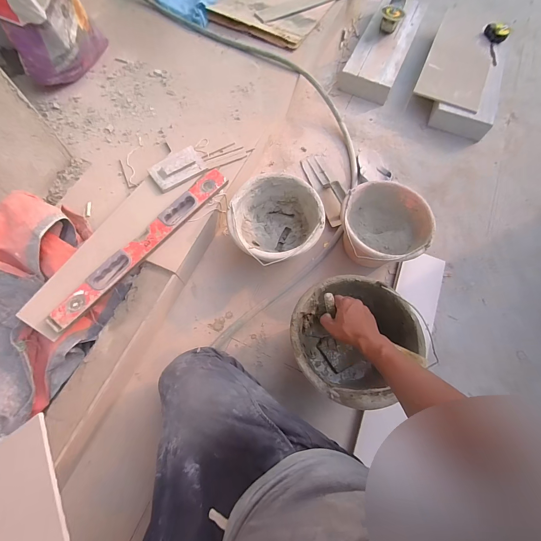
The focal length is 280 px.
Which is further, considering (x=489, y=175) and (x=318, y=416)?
(x=489, y=175)

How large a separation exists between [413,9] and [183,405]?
1626mm

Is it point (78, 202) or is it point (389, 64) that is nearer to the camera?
point (78, 202)

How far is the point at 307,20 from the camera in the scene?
105.5 cm

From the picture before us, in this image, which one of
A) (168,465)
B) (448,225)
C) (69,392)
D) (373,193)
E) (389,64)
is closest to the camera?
(168,465)

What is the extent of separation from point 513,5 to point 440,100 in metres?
0.793

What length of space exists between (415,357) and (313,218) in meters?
0.411

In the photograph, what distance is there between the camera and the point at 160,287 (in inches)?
29.41

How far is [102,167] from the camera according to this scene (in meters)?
0.846

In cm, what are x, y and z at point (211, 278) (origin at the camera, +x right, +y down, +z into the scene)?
(-17.2, 2.4, 82.3)

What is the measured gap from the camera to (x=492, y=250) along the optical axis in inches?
35.79

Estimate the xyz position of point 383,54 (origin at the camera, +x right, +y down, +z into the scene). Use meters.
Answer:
(0.419, -0.804, 1.041)

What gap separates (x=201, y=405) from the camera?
51.3cm

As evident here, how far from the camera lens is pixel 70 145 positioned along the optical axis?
87.0 cm

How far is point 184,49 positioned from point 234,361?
111.8cm

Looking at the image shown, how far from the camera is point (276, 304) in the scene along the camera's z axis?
2.615 feet

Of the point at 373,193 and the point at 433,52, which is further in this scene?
the point at 433,52

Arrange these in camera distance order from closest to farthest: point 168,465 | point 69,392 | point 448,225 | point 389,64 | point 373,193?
point 168,465
point 69,392
point 373,193
point 448,225
point 389,64

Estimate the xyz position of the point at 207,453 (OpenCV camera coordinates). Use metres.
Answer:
(-0.104, 0.302, 0.463)

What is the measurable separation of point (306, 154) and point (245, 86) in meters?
0.314

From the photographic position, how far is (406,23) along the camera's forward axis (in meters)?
1.106

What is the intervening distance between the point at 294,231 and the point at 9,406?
84.2 centimetres

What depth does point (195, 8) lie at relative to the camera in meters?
1.073
